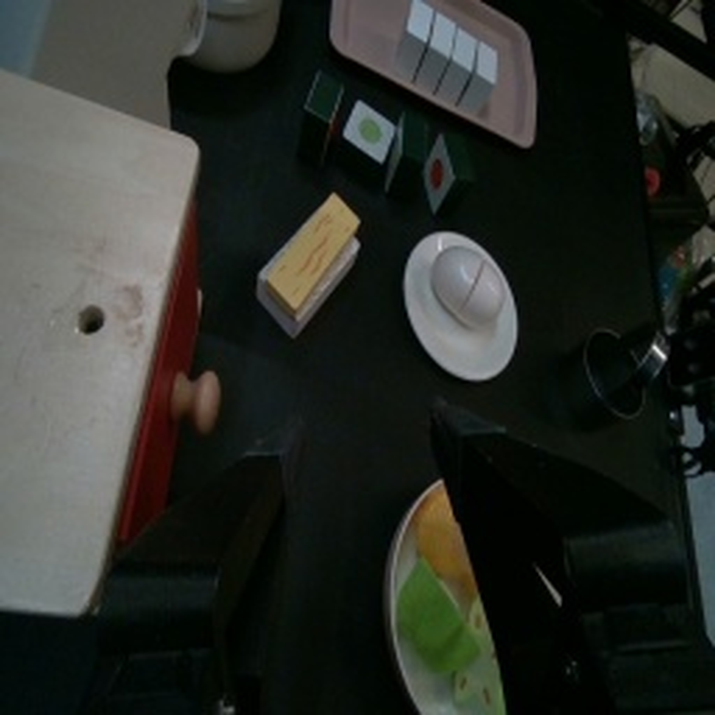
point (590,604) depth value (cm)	7.2
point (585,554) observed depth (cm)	7.2
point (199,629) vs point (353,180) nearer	point (199,629)
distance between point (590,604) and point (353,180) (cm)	39.4
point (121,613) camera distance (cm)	6.8
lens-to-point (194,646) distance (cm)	6.8
